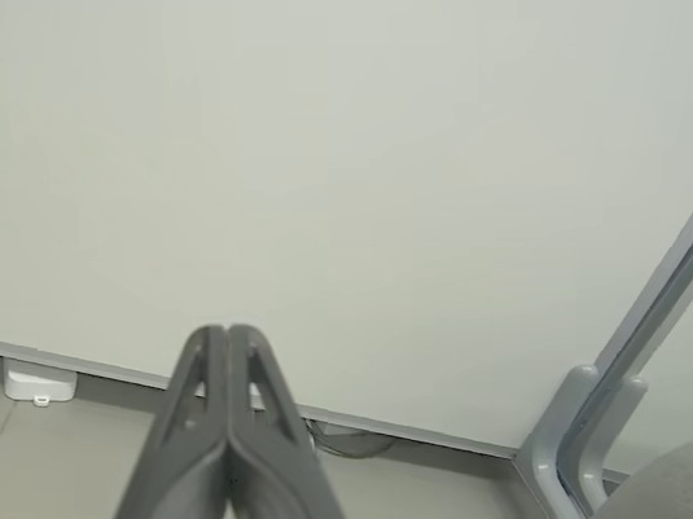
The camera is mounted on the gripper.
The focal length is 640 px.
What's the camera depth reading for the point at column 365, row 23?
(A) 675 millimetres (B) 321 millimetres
A
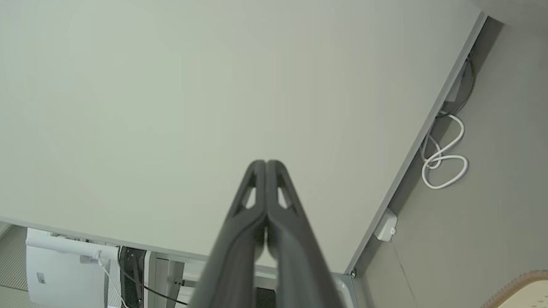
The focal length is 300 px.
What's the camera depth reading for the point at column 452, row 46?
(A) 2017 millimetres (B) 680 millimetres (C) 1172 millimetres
B
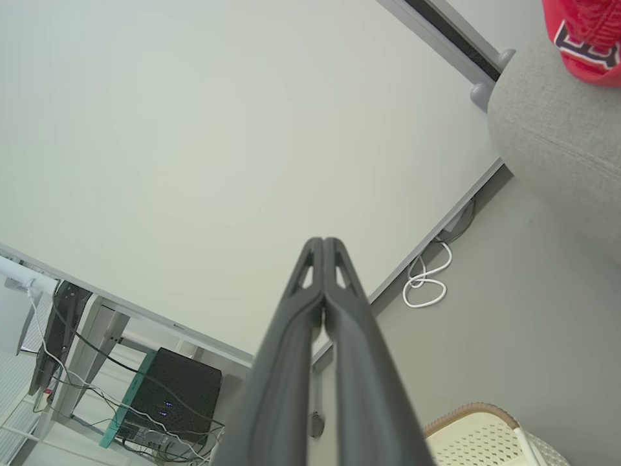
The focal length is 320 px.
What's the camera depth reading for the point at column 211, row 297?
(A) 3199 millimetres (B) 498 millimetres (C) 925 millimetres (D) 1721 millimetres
C
